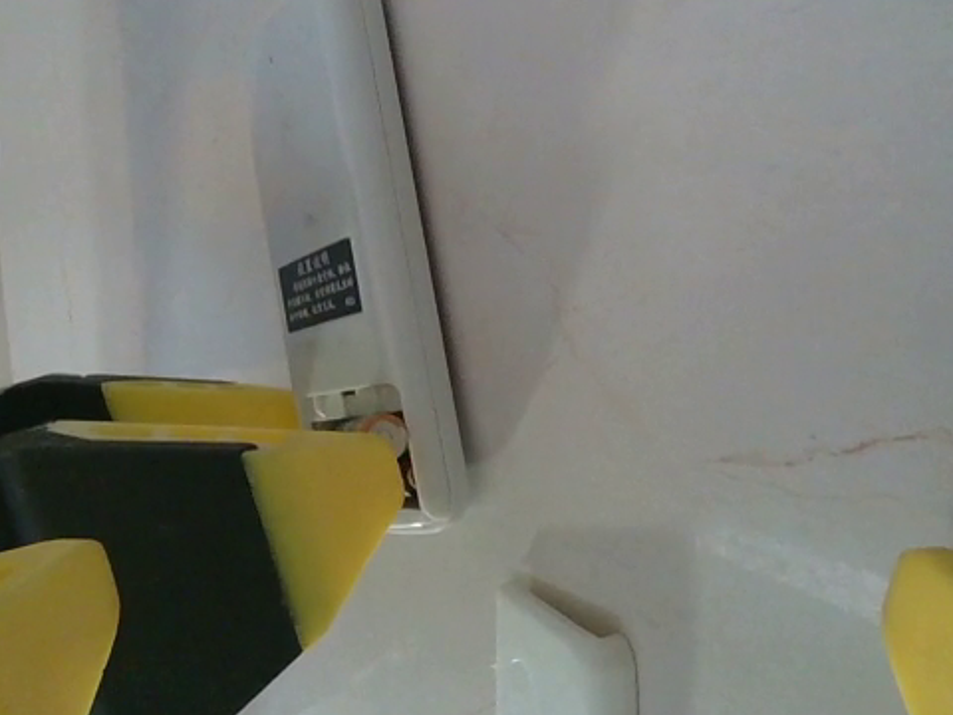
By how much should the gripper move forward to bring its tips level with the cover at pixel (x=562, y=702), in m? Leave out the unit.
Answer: 0.035
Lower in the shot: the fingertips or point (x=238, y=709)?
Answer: point (x=238, y=709)
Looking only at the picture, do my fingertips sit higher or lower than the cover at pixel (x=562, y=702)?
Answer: higher
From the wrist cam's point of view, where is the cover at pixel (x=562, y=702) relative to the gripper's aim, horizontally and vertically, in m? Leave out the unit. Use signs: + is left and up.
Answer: -0.013, -0.069
